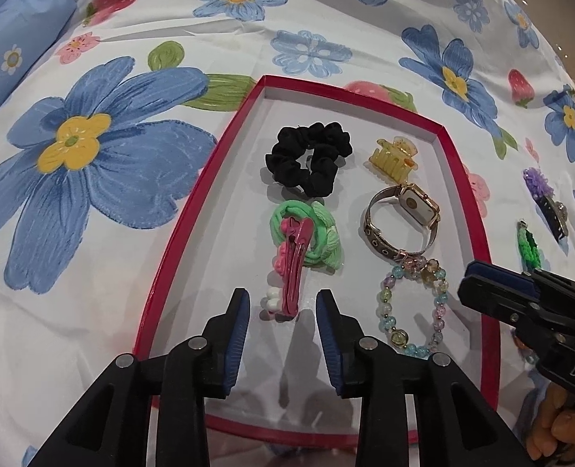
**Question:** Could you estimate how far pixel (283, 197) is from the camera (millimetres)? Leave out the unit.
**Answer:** 174

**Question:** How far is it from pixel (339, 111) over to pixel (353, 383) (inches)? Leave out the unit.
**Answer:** 9.9

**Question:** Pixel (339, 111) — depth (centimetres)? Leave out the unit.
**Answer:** 24.0

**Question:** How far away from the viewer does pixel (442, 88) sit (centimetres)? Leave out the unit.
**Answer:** 31.6

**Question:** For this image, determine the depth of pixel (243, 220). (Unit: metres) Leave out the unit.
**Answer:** 0.160

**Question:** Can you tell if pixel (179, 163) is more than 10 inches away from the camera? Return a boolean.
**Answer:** false

